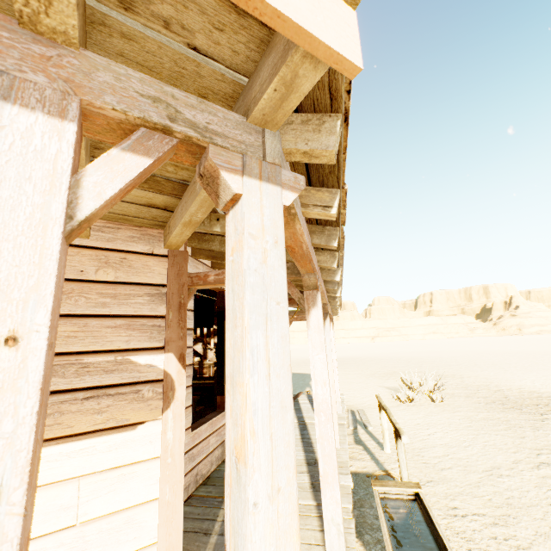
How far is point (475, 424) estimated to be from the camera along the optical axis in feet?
23.6

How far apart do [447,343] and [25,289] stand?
246 feet

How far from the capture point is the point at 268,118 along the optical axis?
1.09 metres

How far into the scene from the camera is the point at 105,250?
2223 mm

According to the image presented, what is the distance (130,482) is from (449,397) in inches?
458

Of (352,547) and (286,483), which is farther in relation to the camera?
(352,547)

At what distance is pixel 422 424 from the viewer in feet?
24.1

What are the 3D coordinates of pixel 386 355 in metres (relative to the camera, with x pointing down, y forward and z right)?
(9.55, 32.69, 13.13)

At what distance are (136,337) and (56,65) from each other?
186 cm

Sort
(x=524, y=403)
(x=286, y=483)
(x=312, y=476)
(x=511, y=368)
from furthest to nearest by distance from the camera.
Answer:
1. (x=511, y=368)
2. (x=524, y=403)
3. (x=312, y=476)
4. (x=286, y=483)

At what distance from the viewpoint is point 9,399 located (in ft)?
1.89

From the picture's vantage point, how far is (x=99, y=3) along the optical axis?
85 cm

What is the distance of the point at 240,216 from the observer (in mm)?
1021

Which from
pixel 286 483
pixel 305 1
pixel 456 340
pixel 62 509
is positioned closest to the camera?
pixel 305 1

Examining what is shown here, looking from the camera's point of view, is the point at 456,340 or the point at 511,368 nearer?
the point at 511,368

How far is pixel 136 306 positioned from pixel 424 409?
9701 millimetres

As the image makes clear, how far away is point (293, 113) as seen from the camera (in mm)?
1248

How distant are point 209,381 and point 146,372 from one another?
7067mm

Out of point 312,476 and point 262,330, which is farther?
point 312,476

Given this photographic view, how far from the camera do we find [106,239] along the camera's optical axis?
2242 mm

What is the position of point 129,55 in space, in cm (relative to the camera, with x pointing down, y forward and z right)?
(-80, 100, -53)

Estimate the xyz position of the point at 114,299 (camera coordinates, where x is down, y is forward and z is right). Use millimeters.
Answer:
(187, 2182, -1271)

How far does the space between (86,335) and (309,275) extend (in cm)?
203
